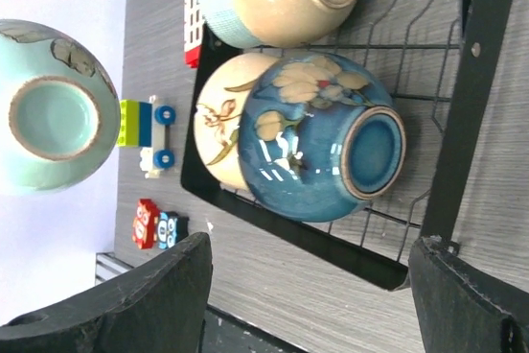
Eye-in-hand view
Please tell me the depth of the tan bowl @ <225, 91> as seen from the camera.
Approximately 30.2cm
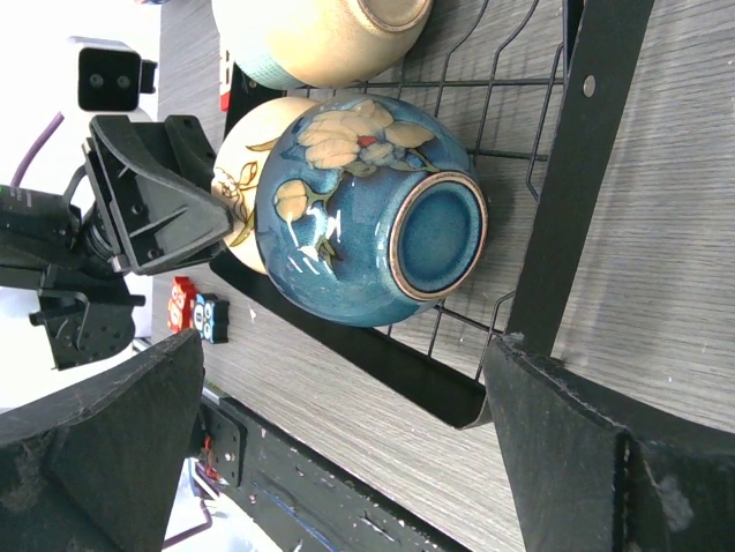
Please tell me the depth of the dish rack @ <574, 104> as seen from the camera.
Approximately 19.6cm
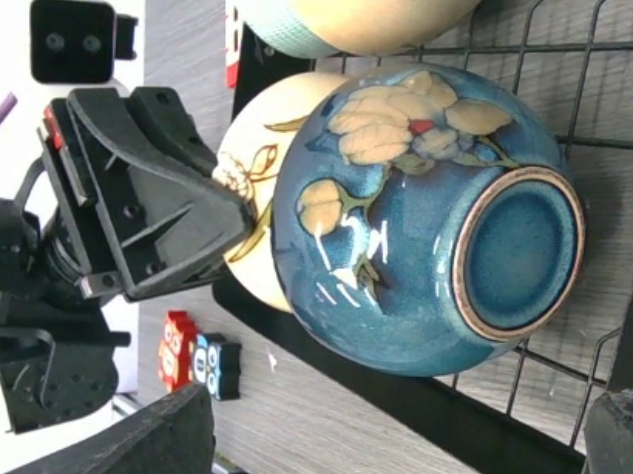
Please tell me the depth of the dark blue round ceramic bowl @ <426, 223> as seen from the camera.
Approximately 21.1cm
